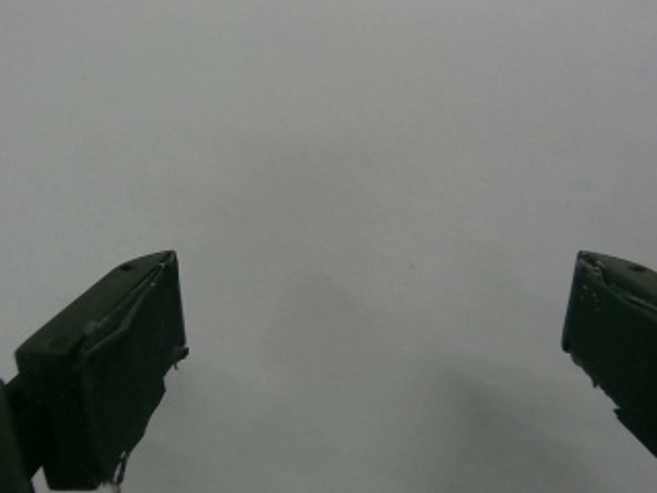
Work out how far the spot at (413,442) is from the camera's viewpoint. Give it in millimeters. 119 millimeters.
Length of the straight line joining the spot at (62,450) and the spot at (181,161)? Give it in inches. 5 inches.
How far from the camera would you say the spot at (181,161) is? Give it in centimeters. 16 centimeters.
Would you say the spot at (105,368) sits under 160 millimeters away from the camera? Yes.
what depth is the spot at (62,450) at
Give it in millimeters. 63 millimeters.
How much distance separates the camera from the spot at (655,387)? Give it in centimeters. 7 centimeters.
